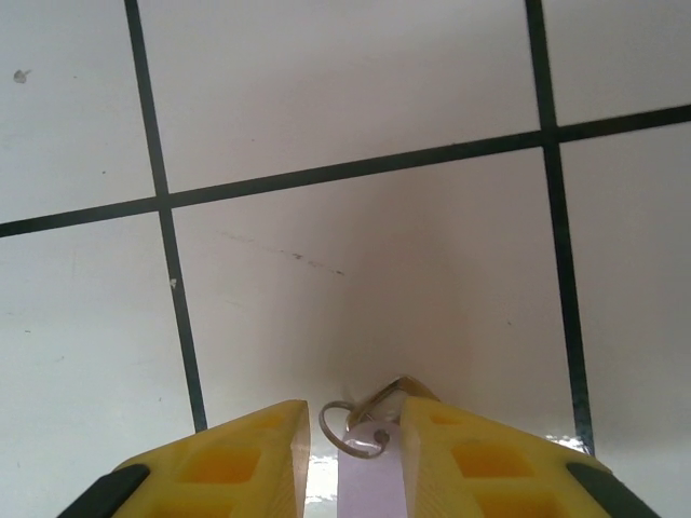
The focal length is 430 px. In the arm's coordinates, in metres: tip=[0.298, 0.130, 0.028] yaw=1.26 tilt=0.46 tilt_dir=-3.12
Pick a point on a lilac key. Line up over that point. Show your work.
Lilac key: pixel (369, 487)
Spot straight below the gripper: (365, 393)
Offset right in the picture ≈ 0.000 m
Offset up in the picture ≈ -0.026 m
Picture right, in the arm's axes = (cos(yaw), sin(yaw)) = (cos(1.26), sin(1.26)) = (0.306, 0.952)
Picture up, in the arm's axes = (-sin(yaw), cos(yaw)) = (-0.952, 0.306)
Move = offset right * picture right + offset up * picture up = 0.000 * (0.306, 0.952) + (-0.026) * (-0.952, 0.306) = (0.025, -0.008) m
New position = tip + move = (0.298, 0.130) + (0.025, -0.008) = (0.323, 0.122) m
Length of the move = sqrt(0.025^2 + (-0.008)^2) = 0.026 m
Lined up already (within 0.02 m)? 0.026 >= 0.02, so no
